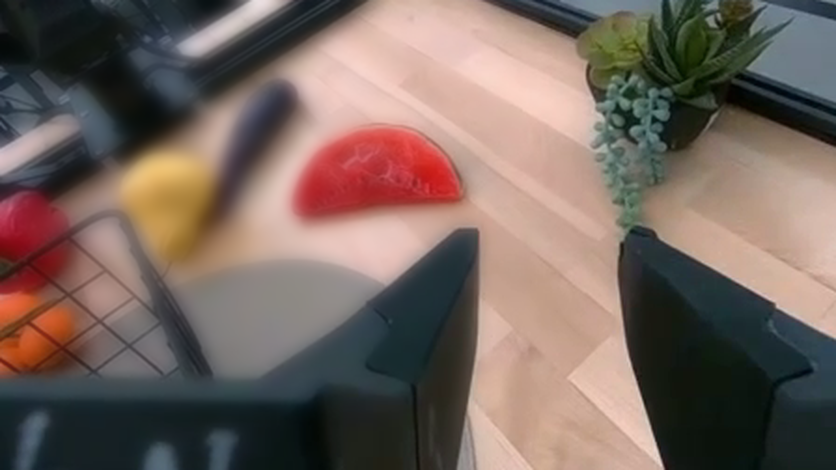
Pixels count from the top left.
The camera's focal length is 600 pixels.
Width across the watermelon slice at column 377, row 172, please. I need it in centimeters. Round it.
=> around 7 centimeters
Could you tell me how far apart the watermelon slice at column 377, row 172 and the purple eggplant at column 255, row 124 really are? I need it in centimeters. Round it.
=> around 18 centimeters
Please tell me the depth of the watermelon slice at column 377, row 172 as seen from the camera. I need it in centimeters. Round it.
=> around 49 centimeters
